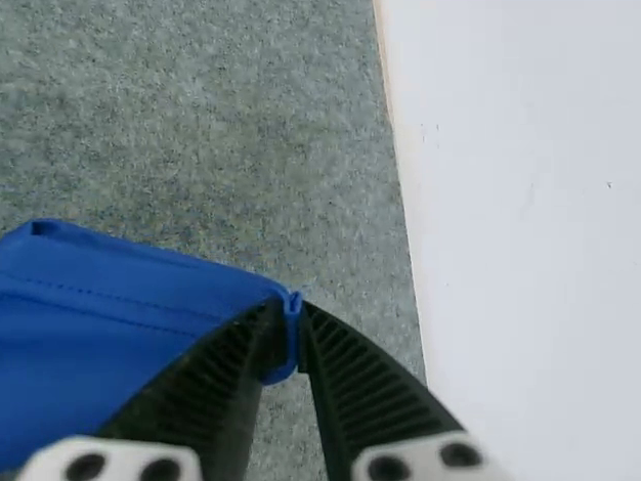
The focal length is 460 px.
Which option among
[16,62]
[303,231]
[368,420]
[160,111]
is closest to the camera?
[368,420]

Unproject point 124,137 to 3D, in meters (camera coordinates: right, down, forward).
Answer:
(-0.106, -0.056, 0.251)

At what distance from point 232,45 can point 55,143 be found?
12.9 cm

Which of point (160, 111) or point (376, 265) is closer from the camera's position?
point (160, 111)

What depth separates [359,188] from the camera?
356 millimetres

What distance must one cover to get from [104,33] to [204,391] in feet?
0.762

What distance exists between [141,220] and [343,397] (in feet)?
0.630

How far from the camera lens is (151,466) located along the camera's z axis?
0.073m

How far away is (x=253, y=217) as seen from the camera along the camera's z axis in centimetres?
29.5

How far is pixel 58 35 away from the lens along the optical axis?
0.236 m

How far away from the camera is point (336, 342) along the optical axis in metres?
0.110

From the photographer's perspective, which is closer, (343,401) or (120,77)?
(343,401)

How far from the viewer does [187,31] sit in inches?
11.07

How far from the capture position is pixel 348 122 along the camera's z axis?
0.357 meters

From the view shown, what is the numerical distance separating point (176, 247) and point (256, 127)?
0.096 m

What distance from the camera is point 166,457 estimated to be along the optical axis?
0.074m

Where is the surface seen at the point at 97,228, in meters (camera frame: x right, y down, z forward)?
(-0.114, -0.006, 0.238)

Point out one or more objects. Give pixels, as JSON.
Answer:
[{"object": "blue shirt", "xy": [108, 310]}]
